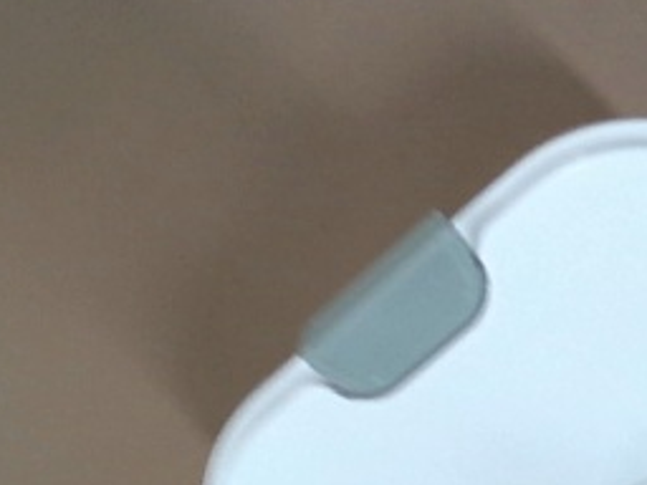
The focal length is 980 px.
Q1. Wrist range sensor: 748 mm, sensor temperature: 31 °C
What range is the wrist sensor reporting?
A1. The wrist range sensor reports 748 mm.

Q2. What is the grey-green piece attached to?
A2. It is on the edge of the white object with rounded corners.

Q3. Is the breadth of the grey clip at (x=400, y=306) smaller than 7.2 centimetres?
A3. Yep.

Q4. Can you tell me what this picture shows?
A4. A close, slightly blurry view of a white, round-cornered object, perhaps a container lid, with a grey-green tab on its edge, against a plain brown surface.

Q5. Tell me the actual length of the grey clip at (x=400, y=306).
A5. 6.6 centimetres.

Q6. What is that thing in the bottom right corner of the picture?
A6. A white, round-cornered object, possibly a container lid

